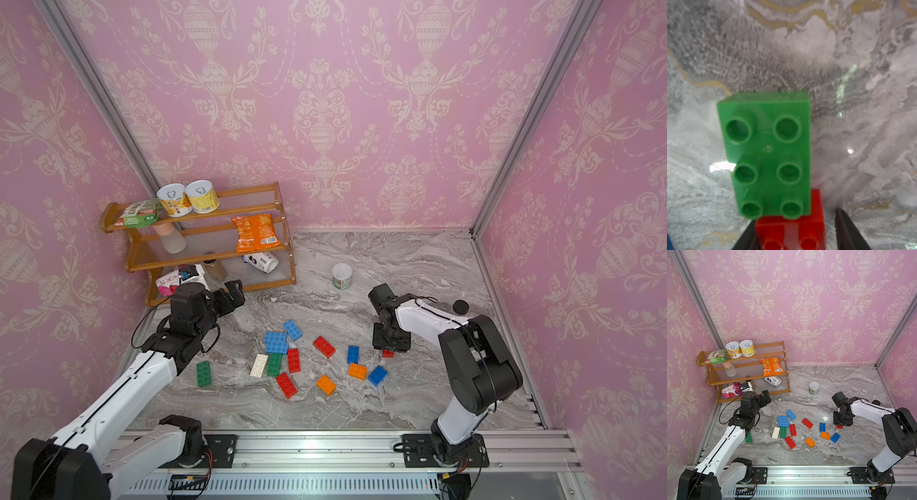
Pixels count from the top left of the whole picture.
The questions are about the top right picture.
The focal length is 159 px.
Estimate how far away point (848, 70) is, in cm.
6.7
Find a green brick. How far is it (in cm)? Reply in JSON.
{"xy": [766, 150], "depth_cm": 5.7}
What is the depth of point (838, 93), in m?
0.071
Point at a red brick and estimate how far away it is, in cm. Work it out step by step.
Pixel: (793, 245)
Edge pixels: (757, 235), (824, 231)
Span in the image = sqrt((824 - 757)**2 + (235 - 231)**2) = 67 px
True span ~ 3.1 cm
Depth = focal length * true span / span in the image = 159 * 3.1 / 67 = 7.4 cm
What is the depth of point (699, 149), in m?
0.081
